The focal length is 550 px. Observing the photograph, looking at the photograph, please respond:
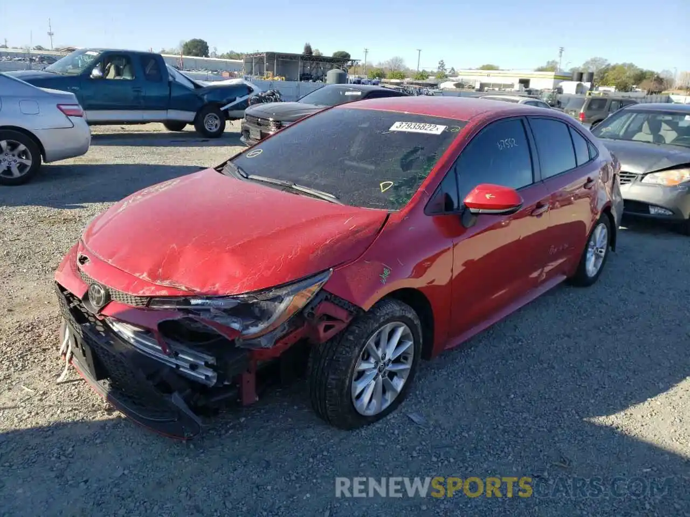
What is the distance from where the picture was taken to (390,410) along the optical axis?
10.3 ft

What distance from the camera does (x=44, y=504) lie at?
2.38 metres

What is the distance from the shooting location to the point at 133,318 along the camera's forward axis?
8.35 ft

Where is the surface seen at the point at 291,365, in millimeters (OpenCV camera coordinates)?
(-270, 542, 2791)

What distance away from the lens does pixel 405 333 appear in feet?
10.0

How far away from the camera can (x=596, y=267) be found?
17.4ft

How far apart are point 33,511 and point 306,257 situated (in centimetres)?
160

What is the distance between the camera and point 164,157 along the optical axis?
35.0 ft

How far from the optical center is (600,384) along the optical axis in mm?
3646

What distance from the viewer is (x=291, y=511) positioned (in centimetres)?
245

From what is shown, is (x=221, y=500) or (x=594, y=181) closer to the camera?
(x=221, y=500)

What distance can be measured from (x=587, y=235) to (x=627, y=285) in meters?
1.01

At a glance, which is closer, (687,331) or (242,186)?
(242,186)

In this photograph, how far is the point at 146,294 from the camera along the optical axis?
255cm

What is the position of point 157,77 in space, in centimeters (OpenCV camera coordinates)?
(-430, -415, 1272)

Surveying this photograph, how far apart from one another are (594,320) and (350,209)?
105 inches

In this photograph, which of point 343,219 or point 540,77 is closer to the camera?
point 343,219

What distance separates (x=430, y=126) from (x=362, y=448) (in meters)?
2.07

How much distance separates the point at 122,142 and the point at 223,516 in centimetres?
1165

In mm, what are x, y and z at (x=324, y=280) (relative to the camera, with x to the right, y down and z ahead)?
(-98, 106, 2623)

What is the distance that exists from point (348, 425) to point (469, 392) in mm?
926

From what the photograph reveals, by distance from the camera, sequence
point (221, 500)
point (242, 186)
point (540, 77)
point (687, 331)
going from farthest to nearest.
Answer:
1. point (540, 77)
2. point (687, 331)
3. point (242, 186)
4. point (221, 500)

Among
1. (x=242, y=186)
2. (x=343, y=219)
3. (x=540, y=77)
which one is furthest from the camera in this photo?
(x=540, y=77)
